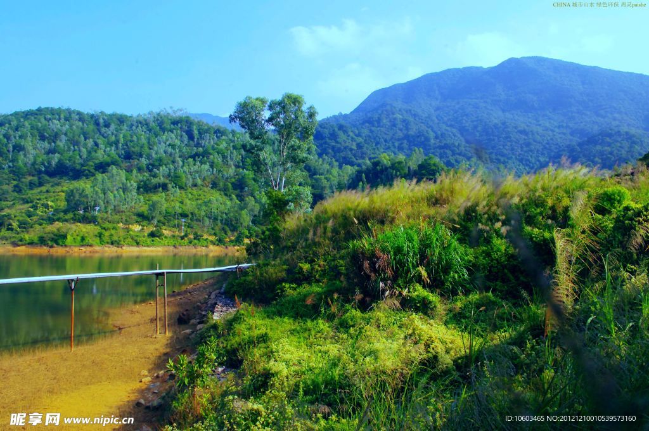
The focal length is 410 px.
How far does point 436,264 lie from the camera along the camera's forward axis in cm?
656

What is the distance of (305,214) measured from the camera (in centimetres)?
1228

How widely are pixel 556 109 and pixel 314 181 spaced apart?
38.5 m

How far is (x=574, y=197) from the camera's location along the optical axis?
6.69 m

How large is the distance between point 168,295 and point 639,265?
58.6 feet

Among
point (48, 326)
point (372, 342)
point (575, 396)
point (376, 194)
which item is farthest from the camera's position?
point (48, 326)

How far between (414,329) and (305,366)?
4.25 ft

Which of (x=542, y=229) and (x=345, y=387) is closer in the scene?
(x=345, y=387)

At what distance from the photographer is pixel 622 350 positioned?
2.39 metres

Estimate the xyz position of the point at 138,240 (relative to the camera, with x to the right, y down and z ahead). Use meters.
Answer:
(-23.18, 3.12, 51.69)

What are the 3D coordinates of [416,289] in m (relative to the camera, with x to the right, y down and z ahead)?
(1.37, 1.11, 6.18)

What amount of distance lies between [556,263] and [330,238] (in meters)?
5.15

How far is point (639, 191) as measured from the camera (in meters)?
6.84

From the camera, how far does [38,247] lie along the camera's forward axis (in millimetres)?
48156

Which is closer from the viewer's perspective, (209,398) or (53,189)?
(209,398)

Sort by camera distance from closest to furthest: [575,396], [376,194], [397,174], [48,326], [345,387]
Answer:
[575,396] → [345,387] → [376,194] → [48,326] → [397,174]

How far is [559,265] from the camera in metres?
5.25

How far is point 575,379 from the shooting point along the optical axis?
2.12 metres

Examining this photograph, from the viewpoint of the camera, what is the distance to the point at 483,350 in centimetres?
372

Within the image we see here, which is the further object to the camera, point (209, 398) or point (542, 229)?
point (542, 229)

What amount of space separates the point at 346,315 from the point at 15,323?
498 inches

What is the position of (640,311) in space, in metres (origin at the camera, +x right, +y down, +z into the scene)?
(2.58, 0.78, 3.39)

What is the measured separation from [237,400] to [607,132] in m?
38.5
